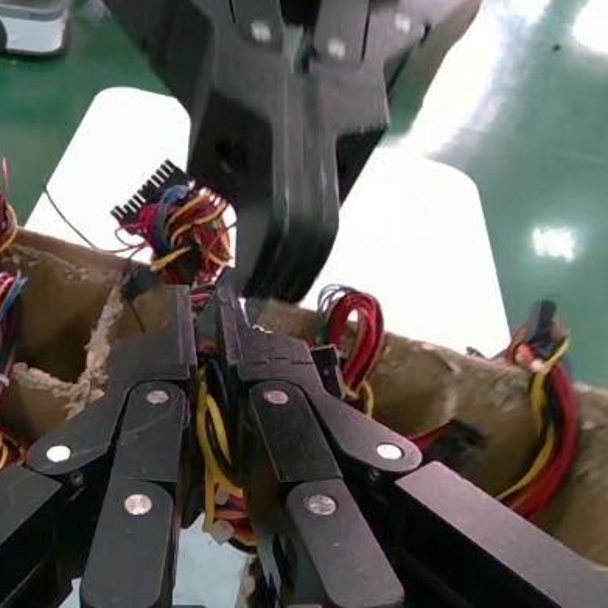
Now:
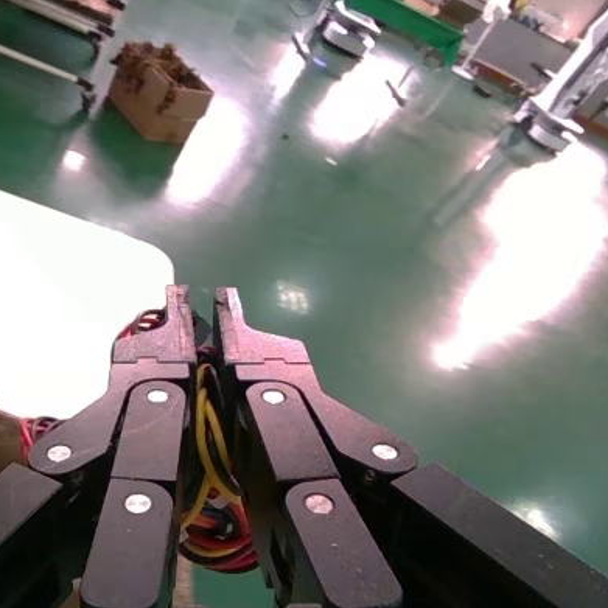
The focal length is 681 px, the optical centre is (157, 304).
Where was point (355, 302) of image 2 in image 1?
out of view
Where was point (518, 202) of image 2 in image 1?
out of view
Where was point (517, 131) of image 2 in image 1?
out of view
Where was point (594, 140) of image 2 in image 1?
out of view
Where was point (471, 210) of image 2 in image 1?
out of view
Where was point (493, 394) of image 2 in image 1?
out of view
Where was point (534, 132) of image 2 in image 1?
out of view
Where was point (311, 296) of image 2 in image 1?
out of view
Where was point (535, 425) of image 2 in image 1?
out of view
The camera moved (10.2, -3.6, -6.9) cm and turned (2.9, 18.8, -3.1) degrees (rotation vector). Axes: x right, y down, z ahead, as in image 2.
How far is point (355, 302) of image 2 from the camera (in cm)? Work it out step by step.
In image 1: out of view, so can't triangulate
Depth ≈ 282.9 cm
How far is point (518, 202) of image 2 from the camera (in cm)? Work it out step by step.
In image 1: out of view, so can't triangulate
Depth ≈ 470.6 cm
